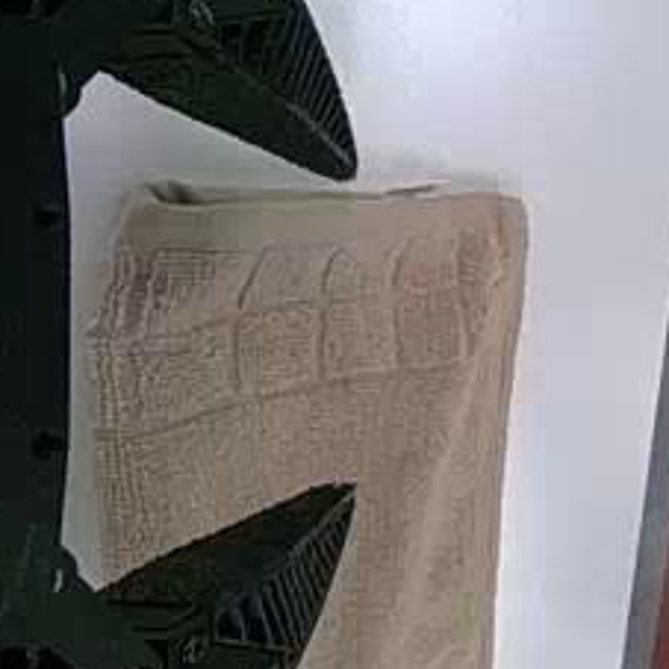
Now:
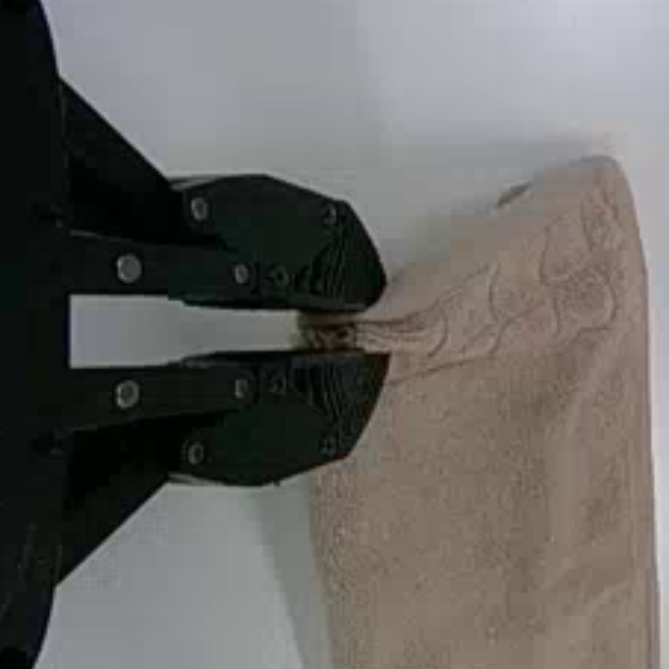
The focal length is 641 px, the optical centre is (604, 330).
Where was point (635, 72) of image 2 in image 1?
[376, 83]
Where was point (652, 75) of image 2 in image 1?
[401, 91]
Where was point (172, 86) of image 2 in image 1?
out of view
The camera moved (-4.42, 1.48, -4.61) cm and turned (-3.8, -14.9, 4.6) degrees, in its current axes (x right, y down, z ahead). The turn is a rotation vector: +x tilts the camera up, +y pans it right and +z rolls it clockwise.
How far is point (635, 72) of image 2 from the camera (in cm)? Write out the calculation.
In image 1: (376, 83)
Lens distortion: small
Corrected for the turn = (376, 83) rotated by (3.8, 14.9, -4.6) degrees = (528, 61)
Parallax in x = 528 - 635 = -107 px
Pixels from centre = 528 - 604 = -76 px
Depth = (focal length * move right - pixels from centre * move ahead) / parallax = (641 * (-4.42) - (-76) * (-4.61)) / (-107) = (-2833.22 - 350.36) / (-107) = -3183.58 / (-107) = 29.8 cm
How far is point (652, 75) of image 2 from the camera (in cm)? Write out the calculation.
In image 1: (401, 91)
Lens distortion: small
Corrected for the turn = (401, 91) rotated by (3.8, 14.9, -4.6) degrees = (552, 65)
Parallax in x = 552 - 652 = -100 px
Pixels from centre = 552 - 604 = -52 px
Depth = (focal length * move right - pixels from centre * move ahead) / parallax = (641 * (-4.42) - (-52) * (-4.61)) / (-100) = (-2833.22 - 239.72) / (-100) = -3072.94 / (-100) = 30.7 cm
